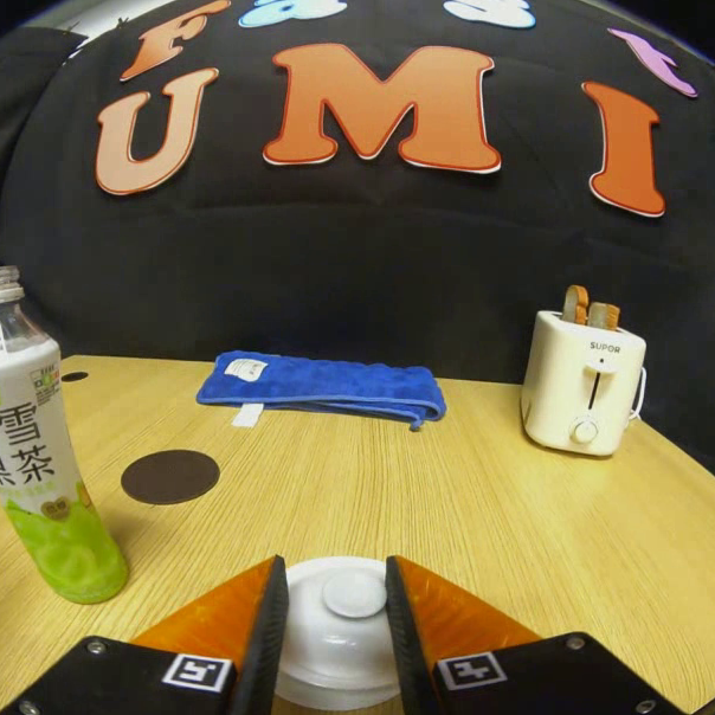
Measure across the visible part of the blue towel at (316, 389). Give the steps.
Real span ≈ 34.0 cm
Opposite edges: (208, 379), (443, 401)
Span in the image = √((443 − 208)² + (401 − 379)²) = 236 px
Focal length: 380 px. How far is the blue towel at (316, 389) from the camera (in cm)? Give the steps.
Depth = focal length × real span ÷ span in the image = 380 × 34.0 ÷ 236 = 54.7 cm
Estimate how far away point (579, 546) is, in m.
0.23
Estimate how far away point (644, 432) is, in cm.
43.5
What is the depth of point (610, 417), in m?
0.35
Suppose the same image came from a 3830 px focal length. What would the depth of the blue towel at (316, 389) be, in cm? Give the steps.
Depth = focal length × real span ÷ span in the image = 3830 × 34.0 ÷ 236 = 551.8 cm
